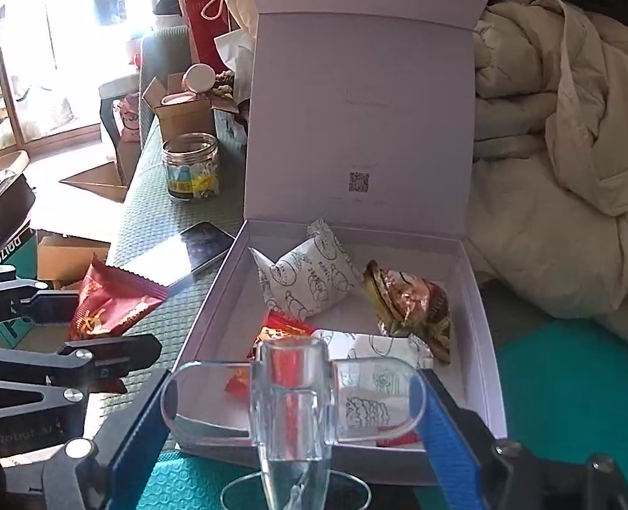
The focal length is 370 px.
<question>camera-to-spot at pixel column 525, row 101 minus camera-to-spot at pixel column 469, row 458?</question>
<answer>27.8 cm</answer>
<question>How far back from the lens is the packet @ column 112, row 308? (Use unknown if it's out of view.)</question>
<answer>15.6 cm</answer>
